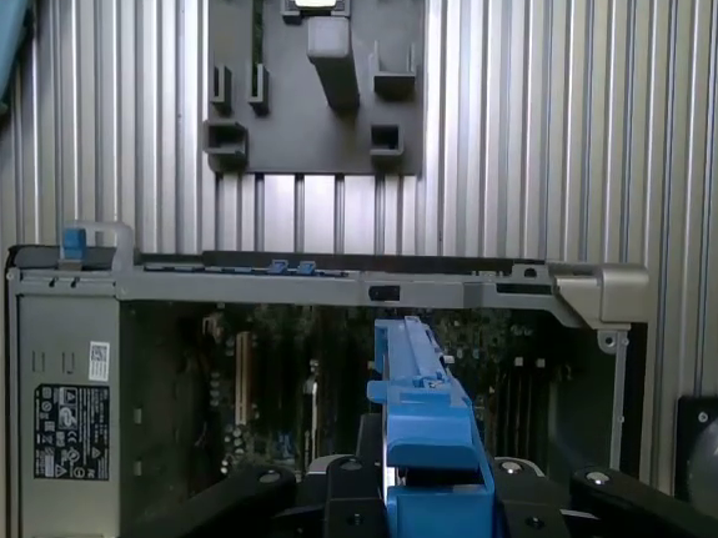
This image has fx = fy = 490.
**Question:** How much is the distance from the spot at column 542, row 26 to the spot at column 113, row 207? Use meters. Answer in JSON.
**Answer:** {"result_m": 0.455}

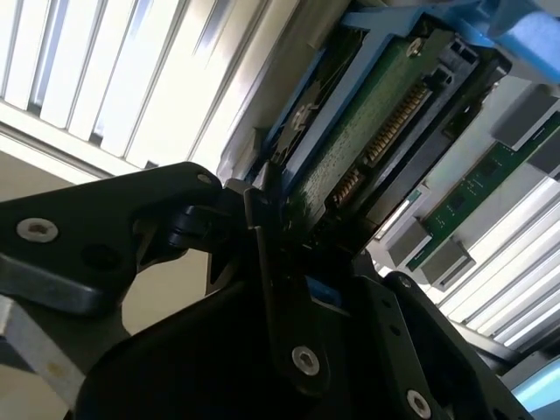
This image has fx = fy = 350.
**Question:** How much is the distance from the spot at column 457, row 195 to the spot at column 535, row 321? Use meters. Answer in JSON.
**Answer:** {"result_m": 0.192}

